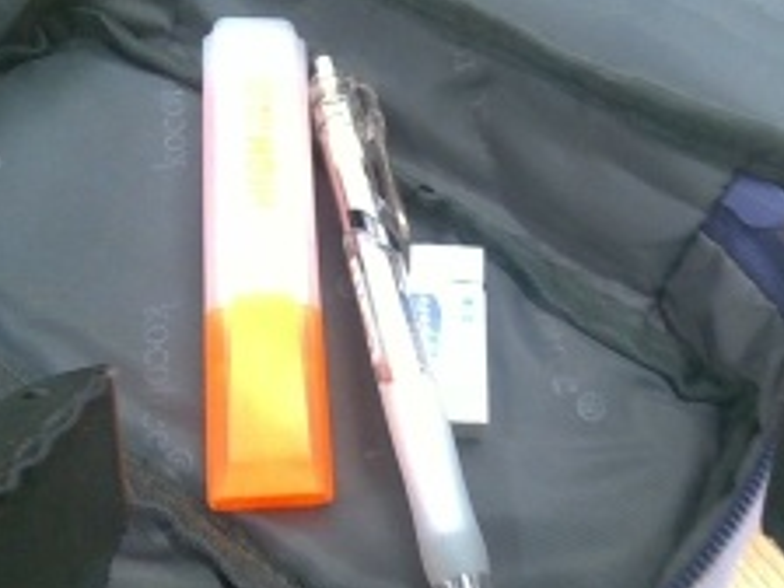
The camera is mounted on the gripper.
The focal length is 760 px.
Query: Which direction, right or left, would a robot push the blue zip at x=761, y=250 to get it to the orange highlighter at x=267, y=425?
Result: left
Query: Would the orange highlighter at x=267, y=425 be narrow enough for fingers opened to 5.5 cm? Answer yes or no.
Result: yes
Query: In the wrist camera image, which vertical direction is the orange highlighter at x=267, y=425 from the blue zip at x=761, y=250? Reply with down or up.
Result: down
